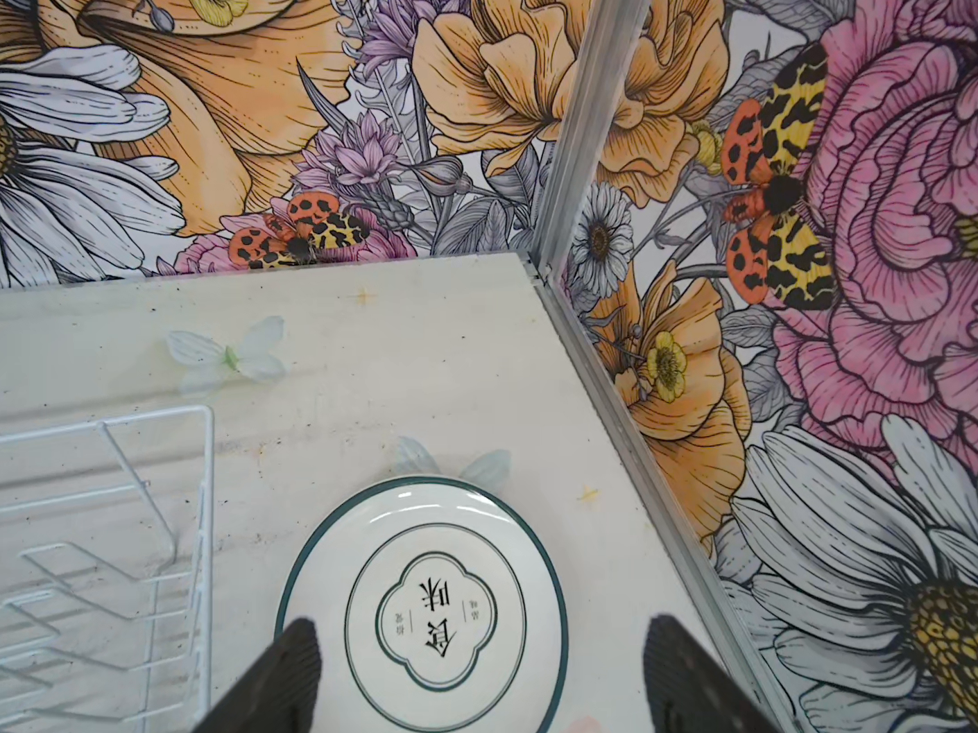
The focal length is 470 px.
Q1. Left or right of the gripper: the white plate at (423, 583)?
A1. left

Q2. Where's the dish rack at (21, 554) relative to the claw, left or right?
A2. left

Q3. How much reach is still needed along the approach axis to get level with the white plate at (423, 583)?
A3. 16.1 cm

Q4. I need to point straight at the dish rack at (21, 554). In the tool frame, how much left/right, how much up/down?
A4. left 31.3 cm and down 15.7 cm

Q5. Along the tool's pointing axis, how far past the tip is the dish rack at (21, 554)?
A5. 17.5 cm

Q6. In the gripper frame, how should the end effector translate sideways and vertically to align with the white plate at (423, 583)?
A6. left 3.7 cm and down 17.1 cm

